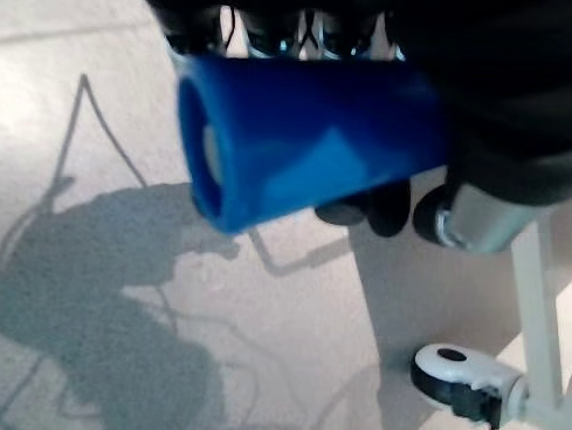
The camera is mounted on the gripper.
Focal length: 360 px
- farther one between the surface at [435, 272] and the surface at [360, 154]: The surface at [435, 272]
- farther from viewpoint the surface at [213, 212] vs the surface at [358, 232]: The surface at [358, 232]
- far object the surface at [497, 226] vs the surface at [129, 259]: The surface at [129, 259]
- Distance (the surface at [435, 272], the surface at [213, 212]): 61.3 cm
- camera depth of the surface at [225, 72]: 10.5 cm
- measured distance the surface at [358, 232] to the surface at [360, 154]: 43.7 cm
